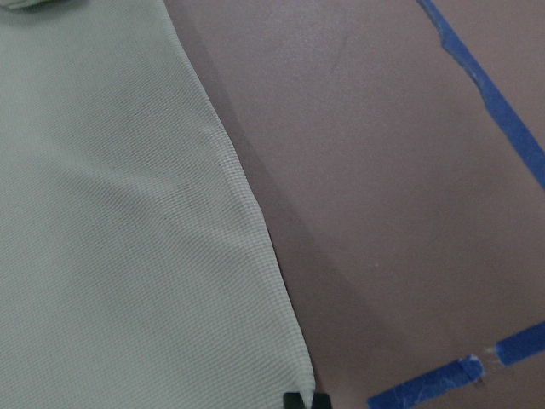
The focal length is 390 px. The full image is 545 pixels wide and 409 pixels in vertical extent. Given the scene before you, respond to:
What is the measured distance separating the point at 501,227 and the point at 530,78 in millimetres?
76

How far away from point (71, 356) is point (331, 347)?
0.459 feet

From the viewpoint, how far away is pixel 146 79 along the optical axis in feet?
0.811

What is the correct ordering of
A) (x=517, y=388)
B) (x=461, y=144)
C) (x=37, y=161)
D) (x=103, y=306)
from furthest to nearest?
(x=37, y=161)
(x=103, y=306)
(x=461, y=144)
(x=517, y=388)

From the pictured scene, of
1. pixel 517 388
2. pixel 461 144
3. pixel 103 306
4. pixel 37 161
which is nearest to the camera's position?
pixel 517 388

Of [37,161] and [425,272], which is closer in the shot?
[425,272]

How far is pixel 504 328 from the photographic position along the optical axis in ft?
0.549

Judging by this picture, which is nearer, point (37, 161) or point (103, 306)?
point (103, 306)

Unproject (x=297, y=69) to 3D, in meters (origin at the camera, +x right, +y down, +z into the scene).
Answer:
(0.014, -0.076, 0.224)

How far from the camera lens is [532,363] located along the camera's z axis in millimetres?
162

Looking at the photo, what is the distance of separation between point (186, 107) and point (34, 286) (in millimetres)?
137

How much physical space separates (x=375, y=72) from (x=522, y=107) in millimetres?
73

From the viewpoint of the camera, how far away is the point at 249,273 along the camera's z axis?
0.636 ft

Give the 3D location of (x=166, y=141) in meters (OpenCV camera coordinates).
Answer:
(-0.063, -0.037, 0.232)

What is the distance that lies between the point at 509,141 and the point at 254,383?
164 millimetres

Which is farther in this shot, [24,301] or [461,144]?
[24,301]

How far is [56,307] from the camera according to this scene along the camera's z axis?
0.222 meters

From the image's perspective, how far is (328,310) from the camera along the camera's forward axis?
18.7cm

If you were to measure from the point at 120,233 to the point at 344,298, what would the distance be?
12.9 cm

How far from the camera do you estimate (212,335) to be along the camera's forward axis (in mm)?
192

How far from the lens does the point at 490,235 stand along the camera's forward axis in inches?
7.00

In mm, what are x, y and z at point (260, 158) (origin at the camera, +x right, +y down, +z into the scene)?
(-7, -25, 216)

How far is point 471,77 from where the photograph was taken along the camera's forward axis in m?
0.198
